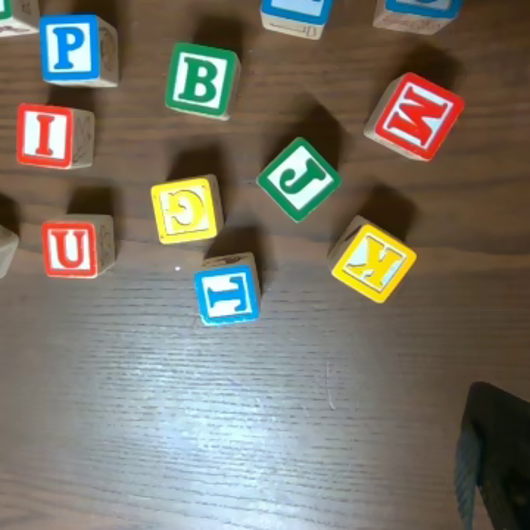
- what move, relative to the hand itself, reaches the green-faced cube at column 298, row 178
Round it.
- 2 in to the right, then 0 in up, then 6 in forward
